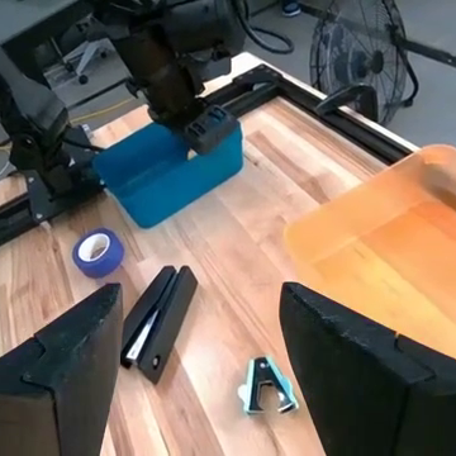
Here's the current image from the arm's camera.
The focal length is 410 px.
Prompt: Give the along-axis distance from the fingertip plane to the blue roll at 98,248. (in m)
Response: Approximately 0.394 m.

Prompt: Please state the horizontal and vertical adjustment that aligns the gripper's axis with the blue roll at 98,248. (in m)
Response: It's 0.103 m left and 0.156 m down in the gripper's frame.

